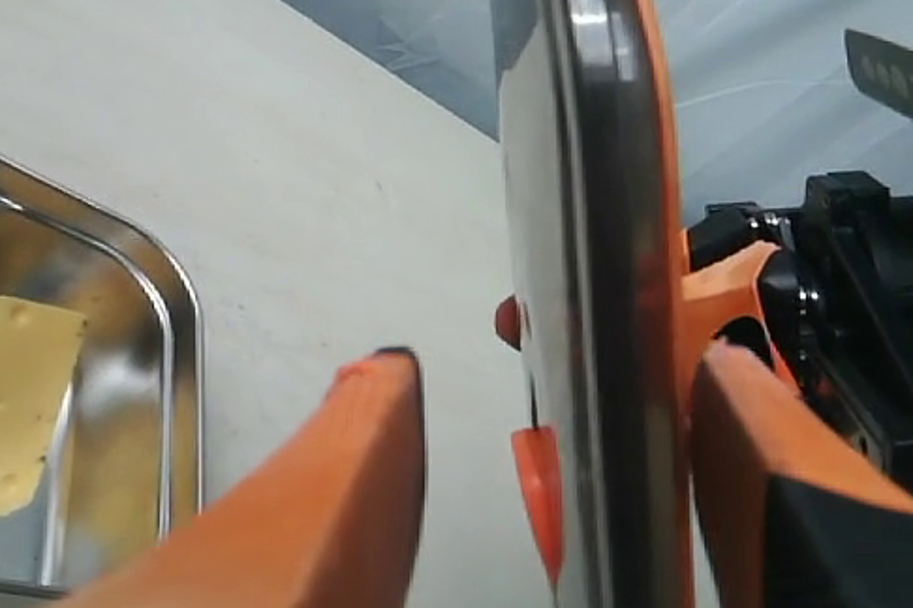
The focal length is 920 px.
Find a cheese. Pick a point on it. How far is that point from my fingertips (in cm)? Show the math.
Where the fingertips would meet: at (562, 416), depth ≈ 12.0 cm
Cheese: at (15, 348), depth ≈ 32.2 cm
Forward = object depth − fingertip depth = 32.2 − 12.0 = 20.2 cm
Right of the fingertips ≈ -18.5 cm
Down from the fingertips ≈ 2.9 cm
Total distance = √(forward² + right² + down²) = √(20.2² + (-18.5)² + 2.9²) = 27.5 cm
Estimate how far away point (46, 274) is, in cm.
36.4
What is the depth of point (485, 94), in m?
1.07
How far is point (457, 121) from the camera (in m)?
0.97
